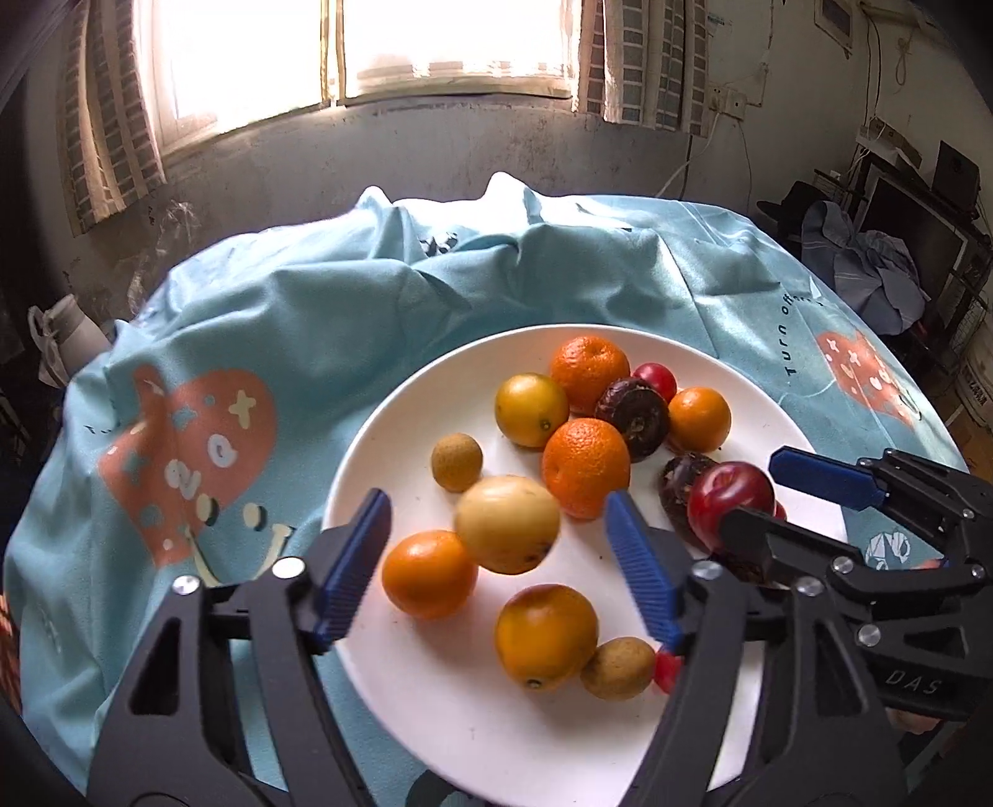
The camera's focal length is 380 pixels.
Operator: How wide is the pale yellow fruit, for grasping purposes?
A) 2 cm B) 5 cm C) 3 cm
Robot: C
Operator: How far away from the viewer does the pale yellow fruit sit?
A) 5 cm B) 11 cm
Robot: B
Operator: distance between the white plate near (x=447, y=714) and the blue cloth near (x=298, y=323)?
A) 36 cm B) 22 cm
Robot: B
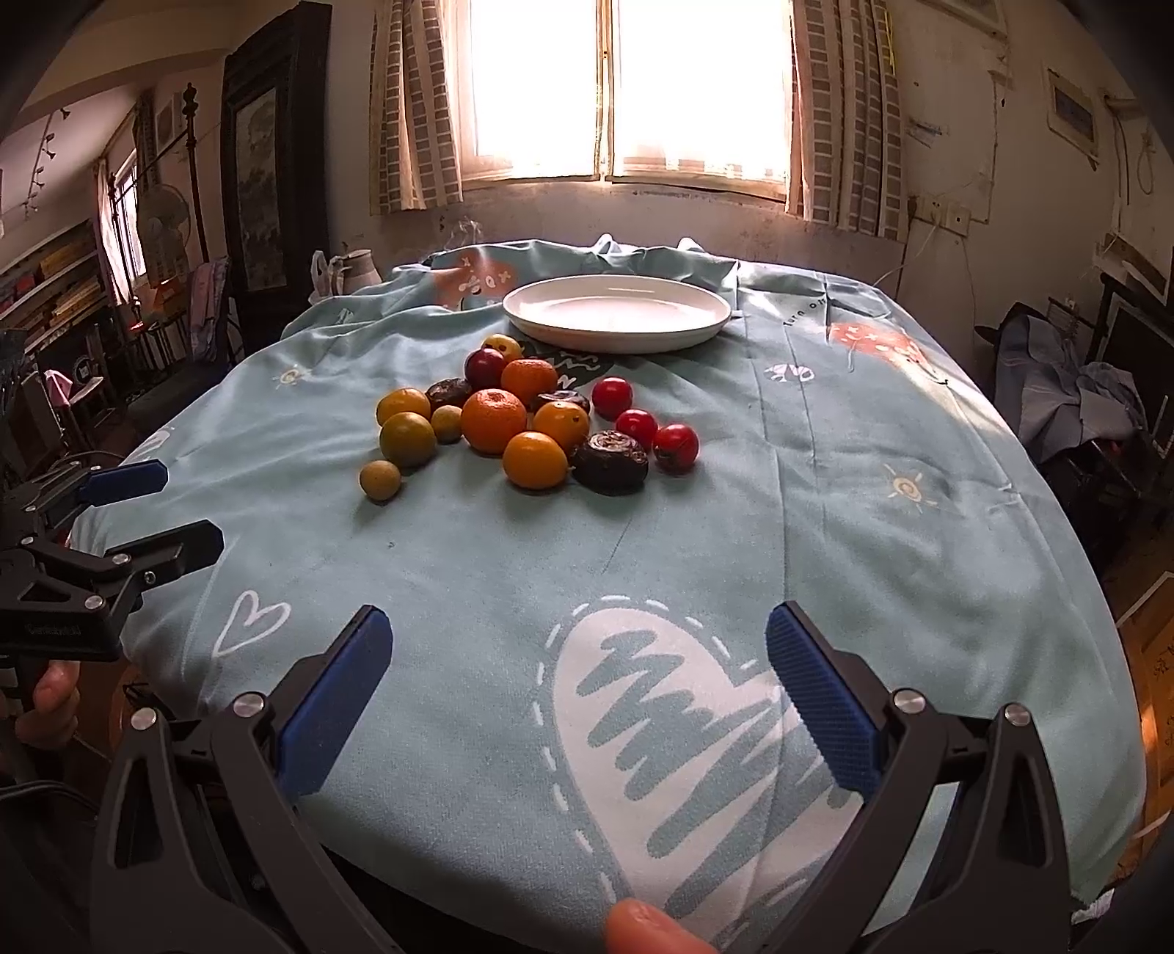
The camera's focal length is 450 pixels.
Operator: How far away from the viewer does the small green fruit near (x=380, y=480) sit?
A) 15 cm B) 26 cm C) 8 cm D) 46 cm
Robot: B
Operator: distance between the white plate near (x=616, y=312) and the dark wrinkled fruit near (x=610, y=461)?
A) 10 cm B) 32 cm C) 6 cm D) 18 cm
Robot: B
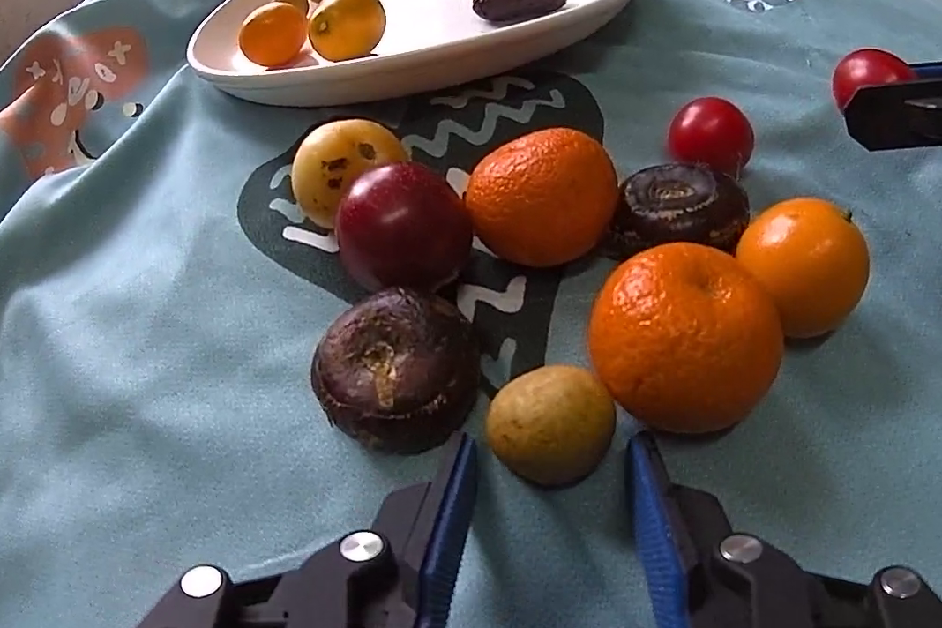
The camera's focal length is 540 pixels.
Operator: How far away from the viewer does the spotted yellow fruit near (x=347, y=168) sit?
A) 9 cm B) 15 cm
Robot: B
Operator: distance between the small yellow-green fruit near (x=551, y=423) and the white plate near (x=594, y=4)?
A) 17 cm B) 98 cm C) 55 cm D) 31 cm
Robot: A
